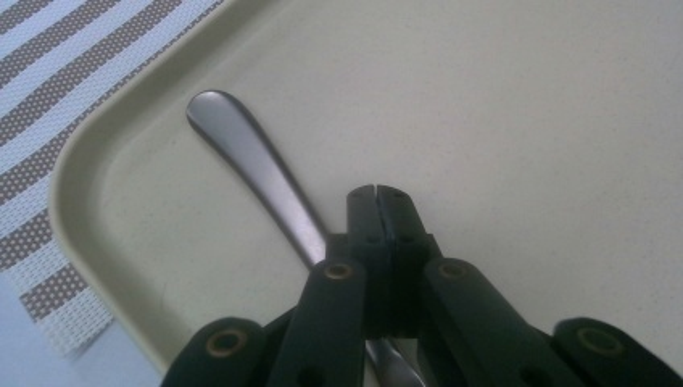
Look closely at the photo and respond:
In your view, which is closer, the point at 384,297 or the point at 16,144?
the point at 384,297

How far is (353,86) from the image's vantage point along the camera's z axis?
131 mm

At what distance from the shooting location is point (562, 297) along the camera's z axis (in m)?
0.11

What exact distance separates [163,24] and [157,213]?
8.1cm

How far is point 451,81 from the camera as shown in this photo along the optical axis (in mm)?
131

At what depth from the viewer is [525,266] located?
0.373 ft

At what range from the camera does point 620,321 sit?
0.11m

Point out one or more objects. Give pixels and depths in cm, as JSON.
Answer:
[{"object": "tray", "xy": [97, 162], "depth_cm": 12.2}, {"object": "spoon handle", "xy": [256, 173], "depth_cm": 12.0}]

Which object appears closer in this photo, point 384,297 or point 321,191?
point 384,297

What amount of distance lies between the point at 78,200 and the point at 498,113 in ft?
0.49

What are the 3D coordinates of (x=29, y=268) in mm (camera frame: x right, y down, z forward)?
(-106, 25, 118)

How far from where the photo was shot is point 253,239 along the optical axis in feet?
0.39

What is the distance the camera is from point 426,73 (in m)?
0.13

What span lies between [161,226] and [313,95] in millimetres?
71

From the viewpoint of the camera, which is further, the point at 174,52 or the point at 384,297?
the point at 174,52

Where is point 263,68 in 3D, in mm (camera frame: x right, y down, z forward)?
(-30, -48, 134)

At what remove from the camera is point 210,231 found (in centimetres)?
11.9
